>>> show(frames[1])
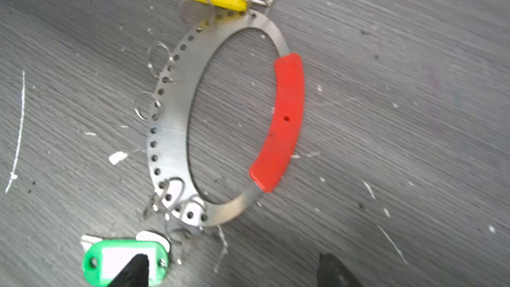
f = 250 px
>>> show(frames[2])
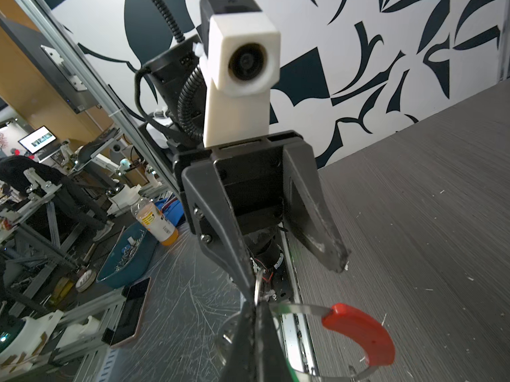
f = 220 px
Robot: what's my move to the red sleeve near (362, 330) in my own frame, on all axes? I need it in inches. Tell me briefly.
Move 2.1 inches right, 0.8 inches down and 0.2 inches forward.

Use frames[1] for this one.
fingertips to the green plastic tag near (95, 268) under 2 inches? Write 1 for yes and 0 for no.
0

